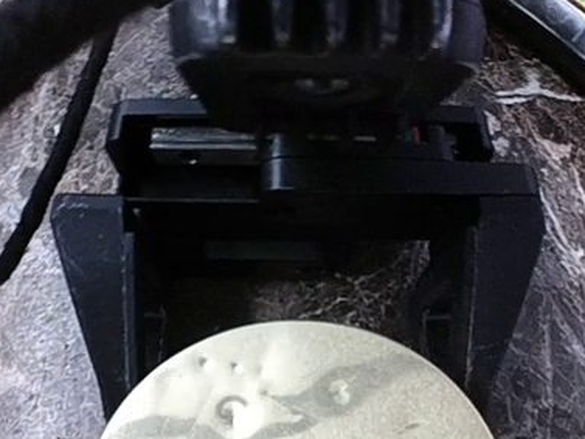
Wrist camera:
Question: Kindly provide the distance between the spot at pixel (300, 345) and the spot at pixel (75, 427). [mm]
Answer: Around 96mm

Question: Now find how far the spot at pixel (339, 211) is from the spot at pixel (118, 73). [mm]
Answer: Around 162mm

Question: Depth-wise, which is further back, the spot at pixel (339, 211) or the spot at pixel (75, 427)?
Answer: The spot at pixel (75, 427)

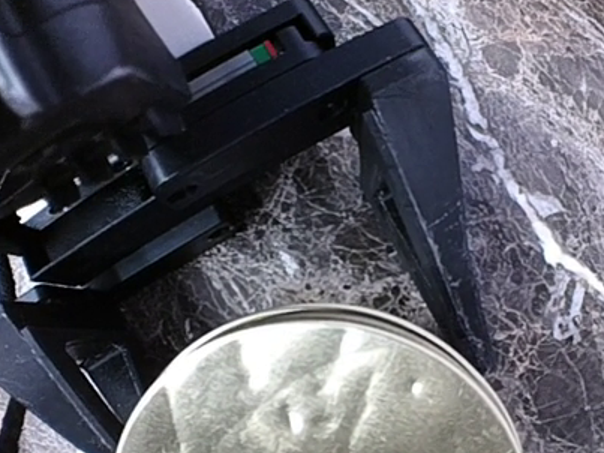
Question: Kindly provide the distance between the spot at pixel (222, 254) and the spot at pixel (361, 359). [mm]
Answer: Around 99mm

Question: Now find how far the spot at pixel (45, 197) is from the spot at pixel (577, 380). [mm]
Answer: Around 168mm

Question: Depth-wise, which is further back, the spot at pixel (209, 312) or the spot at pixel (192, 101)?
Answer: The spot at pixel (209, 312)

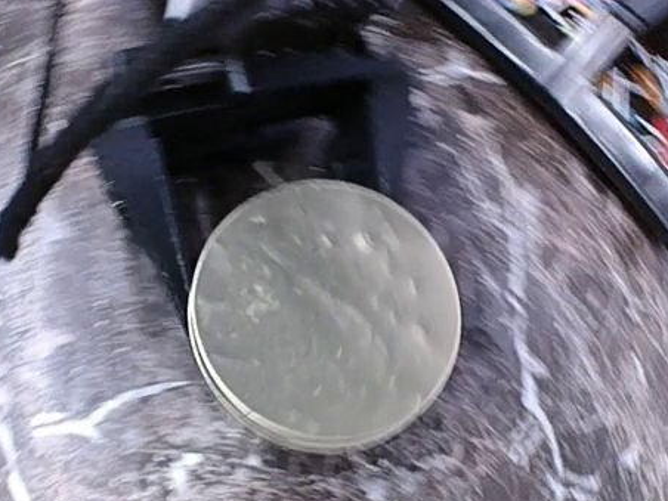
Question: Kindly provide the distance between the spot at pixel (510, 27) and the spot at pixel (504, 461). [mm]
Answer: Around 224mm

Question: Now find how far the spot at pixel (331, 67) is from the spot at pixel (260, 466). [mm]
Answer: Around 156mm

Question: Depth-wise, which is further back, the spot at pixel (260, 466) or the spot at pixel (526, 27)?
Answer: The spot at pixel (526, 27)

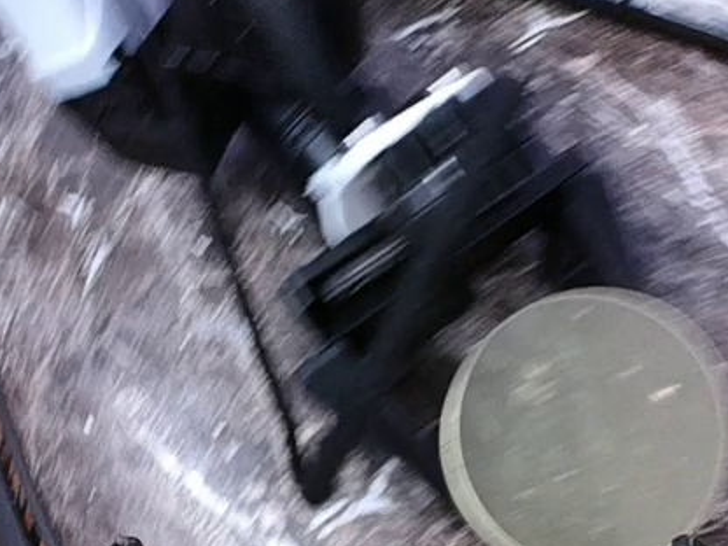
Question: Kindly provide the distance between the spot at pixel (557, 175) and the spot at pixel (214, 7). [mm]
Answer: Around 129mm

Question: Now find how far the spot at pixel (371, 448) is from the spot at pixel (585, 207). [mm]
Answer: Around 123mm

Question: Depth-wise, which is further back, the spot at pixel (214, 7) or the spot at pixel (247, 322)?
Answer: The spot at pixel (247, 322)

